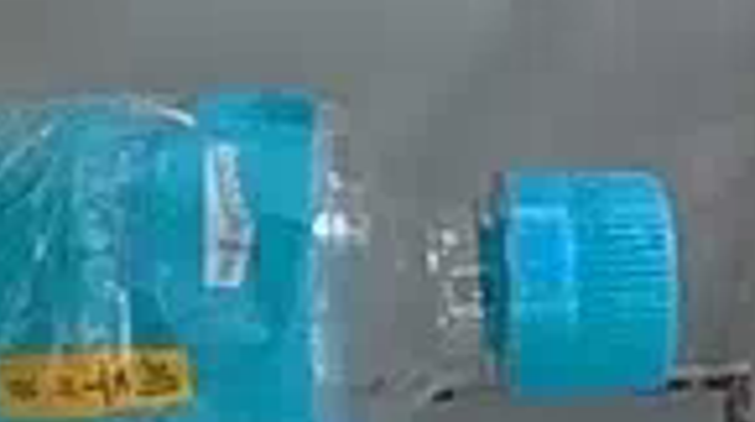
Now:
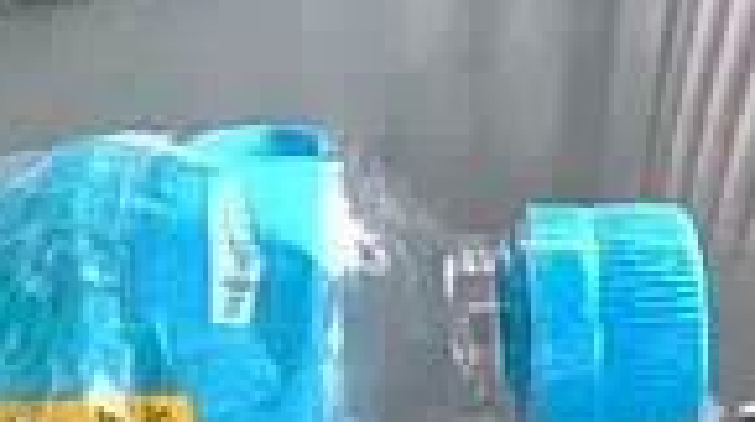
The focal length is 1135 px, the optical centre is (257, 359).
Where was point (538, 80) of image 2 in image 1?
out of view
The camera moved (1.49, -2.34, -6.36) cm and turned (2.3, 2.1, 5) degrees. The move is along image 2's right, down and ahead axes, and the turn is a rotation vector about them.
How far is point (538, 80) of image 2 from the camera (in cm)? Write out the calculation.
Match in image 1: out of view, so can't triangulate
Depth by eye ≈ 30.6 cm
